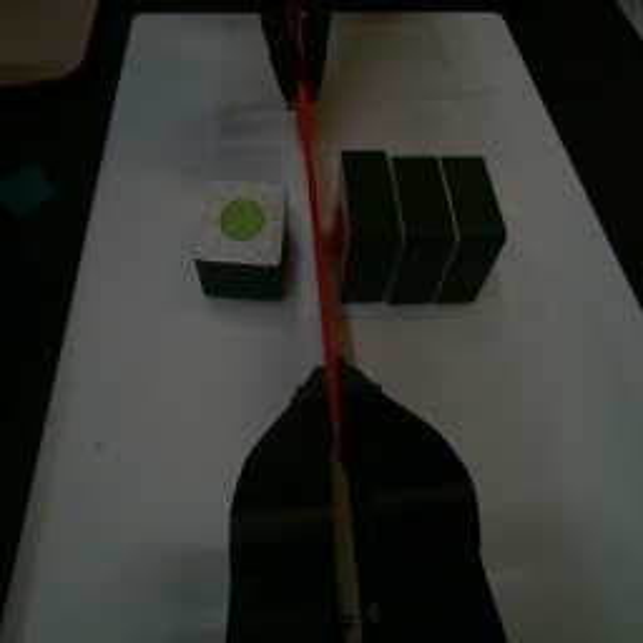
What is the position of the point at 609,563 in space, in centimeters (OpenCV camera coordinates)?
(9.7, 6.0, 13.0)

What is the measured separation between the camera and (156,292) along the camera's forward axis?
159 mm

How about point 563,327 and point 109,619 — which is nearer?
point 109,619

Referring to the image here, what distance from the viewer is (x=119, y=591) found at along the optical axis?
0.120m

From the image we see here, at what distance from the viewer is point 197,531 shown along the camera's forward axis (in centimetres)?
12.7

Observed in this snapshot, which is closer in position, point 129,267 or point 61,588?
point 61,588

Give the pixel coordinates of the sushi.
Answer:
[420, 227]

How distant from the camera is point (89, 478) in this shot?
13.1cm

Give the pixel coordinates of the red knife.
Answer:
[320,237]

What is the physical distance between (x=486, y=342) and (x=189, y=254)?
0.129 m

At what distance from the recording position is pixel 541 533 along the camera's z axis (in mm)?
132

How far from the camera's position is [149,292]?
15.9cm

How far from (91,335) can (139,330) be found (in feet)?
0.062

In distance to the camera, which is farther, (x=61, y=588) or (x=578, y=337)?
(x=578, y=337)

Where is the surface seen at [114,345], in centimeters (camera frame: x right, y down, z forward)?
(-8.1, 0.5, 15.0)

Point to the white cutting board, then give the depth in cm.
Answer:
(151, 378), 14.5 cm

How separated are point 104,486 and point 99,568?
1.9cm

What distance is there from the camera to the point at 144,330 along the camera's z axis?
0.500 ft

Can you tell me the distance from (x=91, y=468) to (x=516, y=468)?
0.151m

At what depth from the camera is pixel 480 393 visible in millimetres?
151
